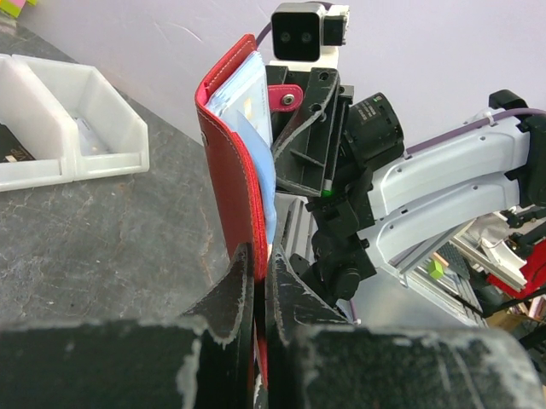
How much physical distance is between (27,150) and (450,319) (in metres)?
0.874

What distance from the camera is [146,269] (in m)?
0.445

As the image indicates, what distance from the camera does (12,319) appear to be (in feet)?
1.046

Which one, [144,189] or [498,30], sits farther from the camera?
[498,30]

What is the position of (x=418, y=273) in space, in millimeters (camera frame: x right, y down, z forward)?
(360, 173, 918)

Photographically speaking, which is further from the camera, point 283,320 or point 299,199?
point 299,199

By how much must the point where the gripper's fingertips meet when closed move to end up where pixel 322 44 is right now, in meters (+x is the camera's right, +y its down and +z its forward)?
(0.046, -0.153, 0.161)

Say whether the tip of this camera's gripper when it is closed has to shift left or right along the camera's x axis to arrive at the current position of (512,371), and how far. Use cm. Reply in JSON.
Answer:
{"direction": "right", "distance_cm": 2.5}

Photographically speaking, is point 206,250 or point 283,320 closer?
point 283,320

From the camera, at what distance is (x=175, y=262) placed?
1.580ft

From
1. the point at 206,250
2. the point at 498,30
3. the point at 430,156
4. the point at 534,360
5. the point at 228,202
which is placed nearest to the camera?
the point at 228,202

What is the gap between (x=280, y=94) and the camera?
28.0cm

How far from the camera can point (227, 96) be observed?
0.159 metres

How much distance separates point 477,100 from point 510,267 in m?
0.899

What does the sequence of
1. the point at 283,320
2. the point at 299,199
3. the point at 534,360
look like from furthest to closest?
1. the point at 534,360
2. the point at 299,199
3. the point at 283,320

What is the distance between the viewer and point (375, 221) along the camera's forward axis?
1.519 ft

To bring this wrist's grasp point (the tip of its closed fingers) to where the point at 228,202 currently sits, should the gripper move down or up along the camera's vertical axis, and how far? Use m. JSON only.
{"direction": "up", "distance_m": 0.020}

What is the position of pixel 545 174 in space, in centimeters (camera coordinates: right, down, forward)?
(30.1, -3.3, 41.0)

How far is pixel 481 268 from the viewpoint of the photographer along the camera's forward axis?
1.310 metres

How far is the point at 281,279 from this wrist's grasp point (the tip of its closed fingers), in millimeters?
47

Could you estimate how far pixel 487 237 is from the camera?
1345 millimetres

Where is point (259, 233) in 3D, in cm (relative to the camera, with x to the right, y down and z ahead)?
(-0.4, 1.0, 12.0)

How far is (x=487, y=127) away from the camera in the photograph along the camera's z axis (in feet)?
1.328

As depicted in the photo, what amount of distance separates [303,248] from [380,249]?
0.234m

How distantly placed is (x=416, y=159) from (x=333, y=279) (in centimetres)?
18.0

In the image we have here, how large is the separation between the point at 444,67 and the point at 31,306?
2.317ft

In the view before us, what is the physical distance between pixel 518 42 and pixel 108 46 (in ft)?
2.460
